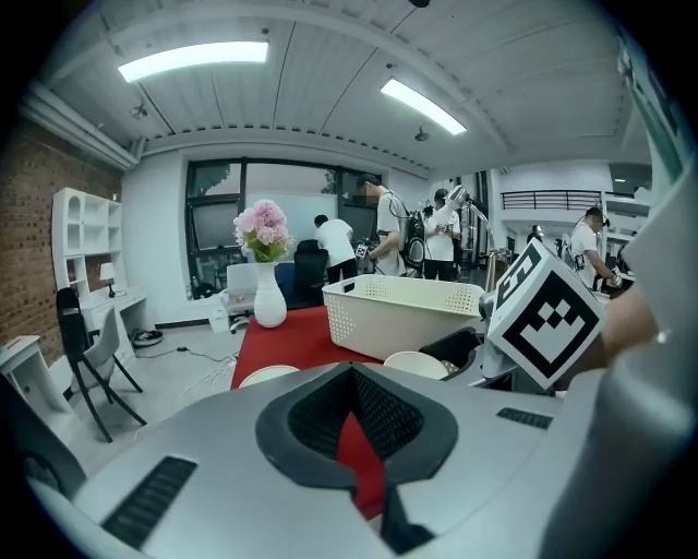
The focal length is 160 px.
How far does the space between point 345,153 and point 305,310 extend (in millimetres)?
2883

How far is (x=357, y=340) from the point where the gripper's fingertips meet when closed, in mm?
251

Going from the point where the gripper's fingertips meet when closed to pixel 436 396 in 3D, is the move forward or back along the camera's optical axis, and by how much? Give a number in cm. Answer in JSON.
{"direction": "back", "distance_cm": 4.9}

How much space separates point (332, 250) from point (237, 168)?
7.038 feet

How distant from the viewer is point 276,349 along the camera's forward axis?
374 mm

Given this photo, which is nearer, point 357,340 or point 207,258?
point 357,340

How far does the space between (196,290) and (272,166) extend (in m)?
2.340

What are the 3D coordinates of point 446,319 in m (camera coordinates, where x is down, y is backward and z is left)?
(0.060, -0.238, -0.156)

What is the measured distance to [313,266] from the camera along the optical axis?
6.583 ft

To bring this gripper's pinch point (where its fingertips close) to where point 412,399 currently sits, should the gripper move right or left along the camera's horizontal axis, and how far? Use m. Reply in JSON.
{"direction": "right", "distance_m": 0.020}

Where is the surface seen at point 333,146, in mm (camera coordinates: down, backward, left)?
(-2208, -2249, 255)

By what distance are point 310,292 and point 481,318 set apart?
6.331ft

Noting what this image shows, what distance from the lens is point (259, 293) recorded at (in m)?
0.463

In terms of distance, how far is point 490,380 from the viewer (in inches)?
3.61

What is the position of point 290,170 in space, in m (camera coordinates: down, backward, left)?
(-1.903, -2.429, 0.994)

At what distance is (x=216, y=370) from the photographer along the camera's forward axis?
3.851 ft

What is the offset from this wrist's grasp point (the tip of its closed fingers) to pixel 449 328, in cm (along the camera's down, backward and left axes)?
(2.1, -12.9, -15.6)

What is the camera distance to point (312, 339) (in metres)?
0.426

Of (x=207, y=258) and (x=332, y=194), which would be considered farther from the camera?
(x=332, y=194)

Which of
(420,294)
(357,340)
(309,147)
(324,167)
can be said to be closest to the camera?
(357,340)

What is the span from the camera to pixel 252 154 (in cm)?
200.4

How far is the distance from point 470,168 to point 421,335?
3826mm

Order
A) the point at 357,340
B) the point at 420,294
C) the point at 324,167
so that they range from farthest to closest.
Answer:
1. the point at 324,167
2. the point at 420,294
3. the point at 357,340

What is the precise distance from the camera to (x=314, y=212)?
2757mm

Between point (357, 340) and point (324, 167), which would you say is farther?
point (324, 167)

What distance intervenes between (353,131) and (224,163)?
213.1cm

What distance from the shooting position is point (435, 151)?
2372 millimetres
